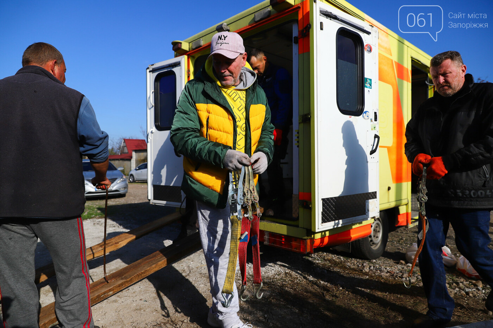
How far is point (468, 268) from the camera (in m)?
3.395
